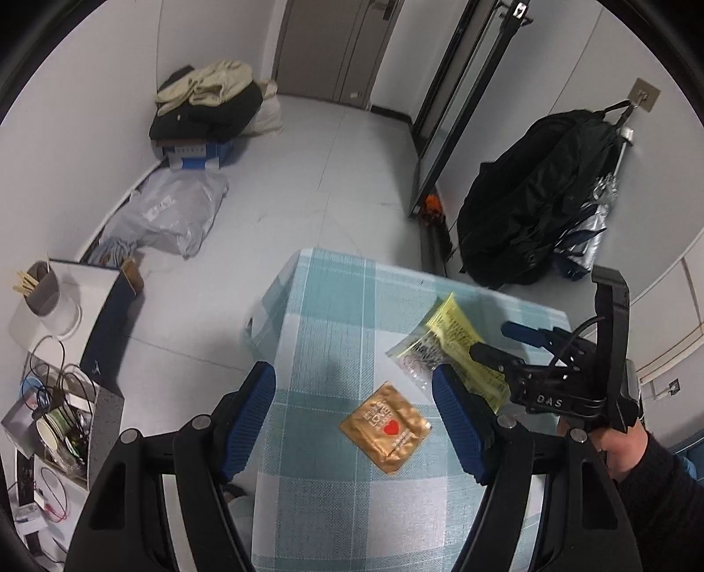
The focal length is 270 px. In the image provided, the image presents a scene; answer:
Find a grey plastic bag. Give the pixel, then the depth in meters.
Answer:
[171, 216], 0.631 meters

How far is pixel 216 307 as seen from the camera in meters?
0.670

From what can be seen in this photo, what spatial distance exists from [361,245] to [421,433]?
78.2 cm

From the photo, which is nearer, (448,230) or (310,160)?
(448,230)

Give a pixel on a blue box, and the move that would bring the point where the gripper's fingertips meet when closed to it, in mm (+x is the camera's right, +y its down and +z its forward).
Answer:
(196,156), offset (-657, -650, 773)

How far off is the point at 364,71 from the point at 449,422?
7.885ft

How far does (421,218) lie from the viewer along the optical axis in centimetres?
104.6

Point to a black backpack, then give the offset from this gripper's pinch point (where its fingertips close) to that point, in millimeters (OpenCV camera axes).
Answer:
(528, 198), offset (311, -213, 245)

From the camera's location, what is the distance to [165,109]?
620mm

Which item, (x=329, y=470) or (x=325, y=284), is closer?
(x=329, y=470)

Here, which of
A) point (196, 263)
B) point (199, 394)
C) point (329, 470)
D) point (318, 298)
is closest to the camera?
point (329, 470)

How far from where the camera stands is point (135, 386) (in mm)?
488

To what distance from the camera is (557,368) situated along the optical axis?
169 millimetres

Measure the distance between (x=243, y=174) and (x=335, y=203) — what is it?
0.423 metres

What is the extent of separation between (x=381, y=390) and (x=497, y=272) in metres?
0.409

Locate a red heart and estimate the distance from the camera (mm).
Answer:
(386, 427), 208 mm

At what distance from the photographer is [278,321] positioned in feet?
1.135

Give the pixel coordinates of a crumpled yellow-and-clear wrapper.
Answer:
(449,343)

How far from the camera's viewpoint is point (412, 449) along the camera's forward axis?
20.3cm

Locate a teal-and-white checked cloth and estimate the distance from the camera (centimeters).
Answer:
[325, 317], 25.3 centimeters

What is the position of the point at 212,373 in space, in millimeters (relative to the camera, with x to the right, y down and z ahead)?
(-332, 175, 578)

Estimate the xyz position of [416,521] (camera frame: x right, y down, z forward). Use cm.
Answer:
(5.5, 18.7, 16.8)

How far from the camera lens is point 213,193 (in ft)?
2.560
